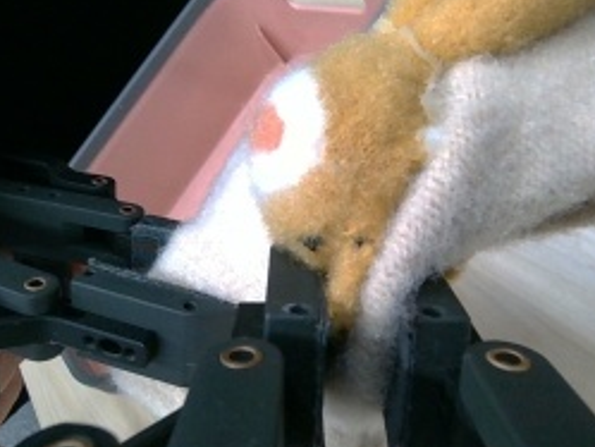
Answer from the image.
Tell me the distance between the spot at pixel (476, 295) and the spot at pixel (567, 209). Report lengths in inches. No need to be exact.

7

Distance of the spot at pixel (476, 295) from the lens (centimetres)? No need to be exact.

25

